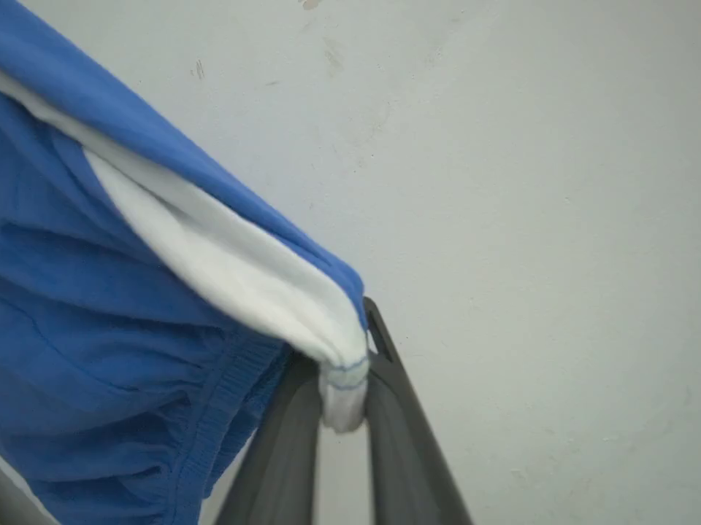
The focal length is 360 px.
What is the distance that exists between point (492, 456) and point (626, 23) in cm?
28.5

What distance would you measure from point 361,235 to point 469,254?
0.070 meters

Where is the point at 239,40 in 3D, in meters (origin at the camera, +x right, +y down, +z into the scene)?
(-0.077, -0.155, 0.247)

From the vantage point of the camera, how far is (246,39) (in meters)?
0.246

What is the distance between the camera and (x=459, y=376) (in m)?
0.236

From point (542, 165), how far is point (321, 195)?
14.0cm

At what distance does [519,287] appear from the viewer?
0.741ft

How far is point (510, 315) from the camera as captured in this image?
0.228 meters

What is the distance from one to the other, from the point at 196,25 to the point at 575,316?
0.319 meters

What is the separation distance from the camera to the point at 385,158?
238 mm

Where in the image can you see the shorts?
(70,291)

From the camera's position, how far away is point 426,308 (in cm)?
23.7

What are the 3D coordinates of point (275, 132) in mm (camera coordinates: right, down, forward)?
(-51, -90, 247)

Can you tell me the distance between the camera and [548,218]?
220 mm

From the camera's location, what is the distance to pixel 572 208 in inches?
8.54
